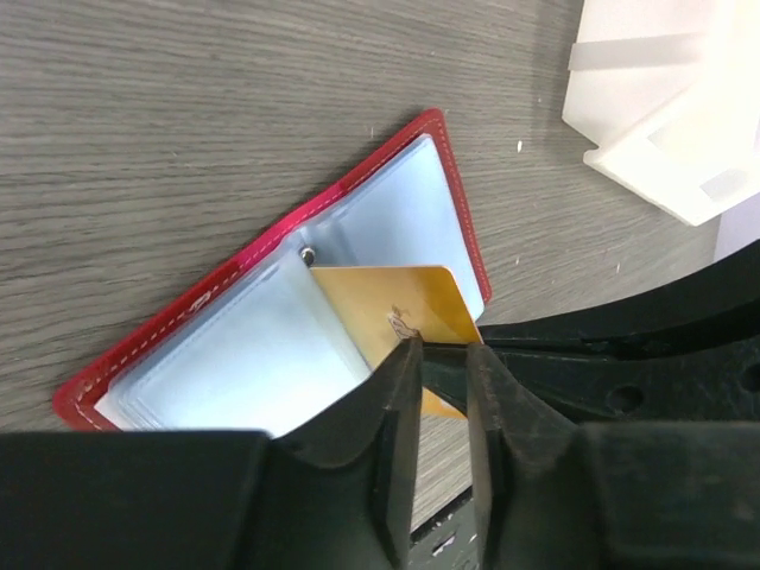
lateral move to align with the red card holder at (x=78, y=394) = left: 9.1 centimeters
